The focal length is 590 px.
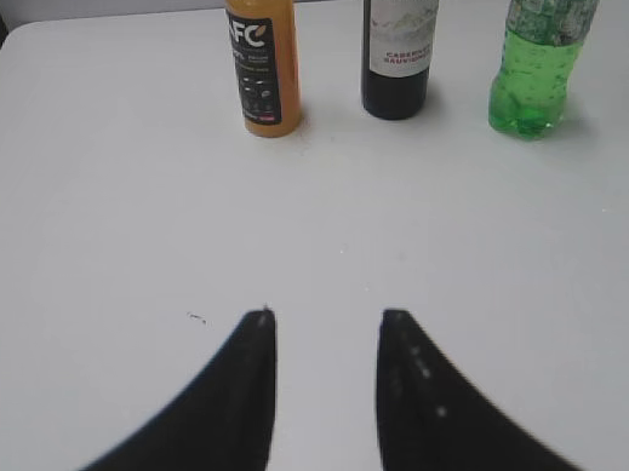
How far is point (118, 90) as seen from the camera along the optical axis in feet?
1.871

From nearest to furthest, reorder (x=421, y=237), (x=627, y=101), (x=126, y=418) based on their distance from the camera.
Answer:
(x=126, y=418), (x=421, y=237), (x=627, y=101)

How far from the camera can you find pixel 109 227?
46.1cm

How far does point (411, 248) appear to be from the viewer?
44.6 cm

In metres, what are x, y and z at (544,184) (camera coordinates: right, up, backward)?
(0.189, 0.042, -0.488)

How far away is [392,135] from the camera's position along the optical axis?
528mm

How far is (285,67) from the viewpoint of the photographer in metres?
0.472

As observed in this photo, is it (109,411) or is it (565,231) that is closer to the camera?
(109,411)

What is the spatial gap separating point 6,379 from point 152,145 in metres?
0.223

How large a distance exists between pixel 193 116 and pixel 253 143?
0.227ft

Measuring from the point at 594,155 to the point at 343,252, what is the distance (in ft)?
0.793

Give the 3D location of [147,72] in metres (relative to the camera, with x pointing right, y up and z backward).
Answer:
(-0.168, 0.164, -0.589)

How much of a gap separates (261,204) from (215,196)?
0.039 meters

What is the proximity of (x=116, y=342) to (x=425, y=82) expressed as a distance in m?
0.333

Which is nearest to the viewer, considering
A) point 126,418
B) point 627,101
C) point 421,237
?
point 126,418

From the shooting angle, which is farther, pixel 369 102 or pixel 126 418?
pixel 369 102

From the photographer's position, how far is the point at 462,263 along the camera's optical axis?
1.434 ft

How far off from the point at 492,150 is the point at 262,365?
0.457 metres

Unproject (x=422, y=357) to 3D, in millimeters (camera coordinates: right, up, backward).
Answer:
(18, -20, -98)

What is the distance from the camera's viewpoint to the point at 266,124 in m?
0.513

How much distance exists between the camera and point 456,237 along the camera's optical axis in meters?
0.452

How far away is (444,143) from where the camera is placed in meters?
0.520
